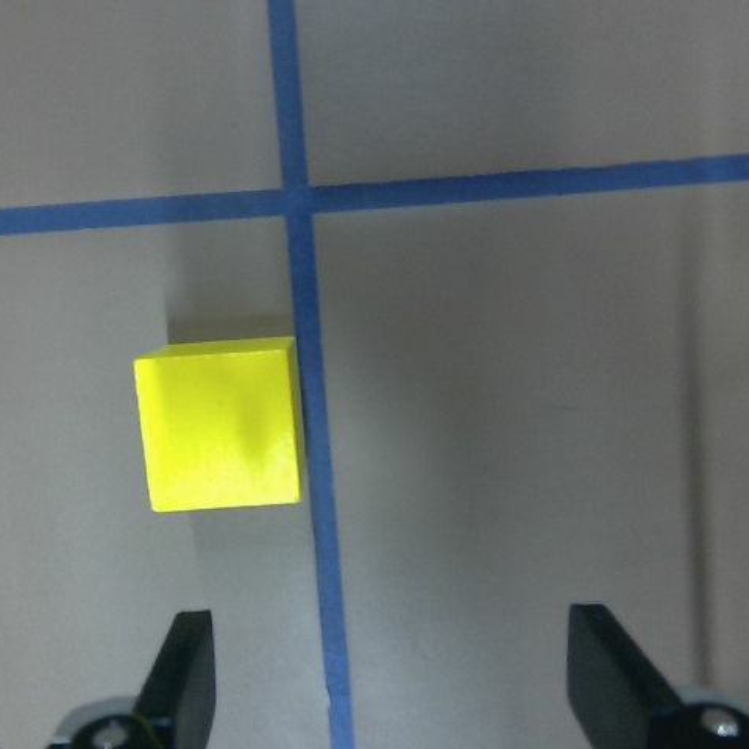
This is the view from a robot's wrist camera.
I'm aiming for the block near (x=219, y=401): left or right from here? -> Left
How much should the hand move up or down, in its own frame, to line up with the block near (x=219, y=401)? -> Up 0.041 m
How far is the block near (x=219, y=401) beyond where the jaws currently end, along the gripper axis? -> 0.078 m
